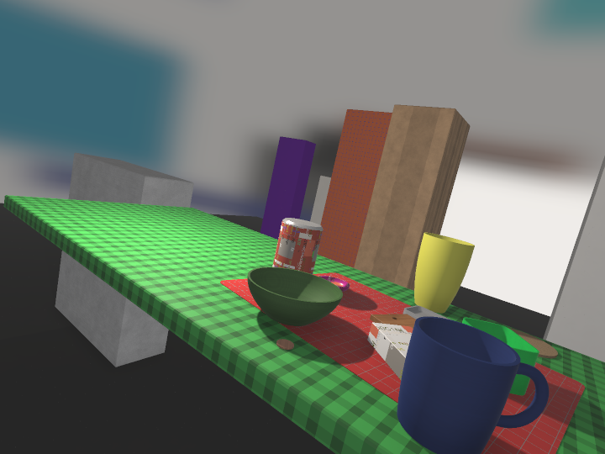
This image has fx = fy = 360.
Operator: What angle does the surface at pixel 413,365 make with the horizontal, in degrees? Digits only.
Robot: 88
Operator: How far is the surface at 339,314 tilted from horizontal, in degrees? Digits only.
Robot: 0
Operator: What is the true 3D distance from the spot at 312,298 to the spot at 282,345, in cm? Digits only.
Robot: 13
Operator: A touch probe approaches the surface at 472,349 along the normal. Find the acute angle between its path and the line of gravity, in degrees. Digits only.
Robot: 89
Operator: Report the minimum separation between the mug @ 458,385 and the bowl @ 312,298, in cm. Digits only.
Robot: 12
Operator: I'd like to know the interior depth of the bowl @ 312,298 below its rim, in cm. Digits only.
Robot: 5
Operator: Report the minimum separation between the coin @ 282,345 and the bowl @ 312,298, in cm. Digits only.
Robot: 3
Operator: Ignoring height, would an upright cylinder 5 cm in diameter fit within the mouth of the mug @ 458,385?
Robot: Yes.
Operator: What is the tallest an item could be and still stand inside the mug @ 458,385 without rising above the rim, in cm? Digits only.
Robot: 8
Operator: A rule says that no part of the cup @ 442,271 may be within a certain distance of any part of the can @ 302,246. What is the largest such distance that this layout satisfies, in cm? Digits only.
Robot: 19
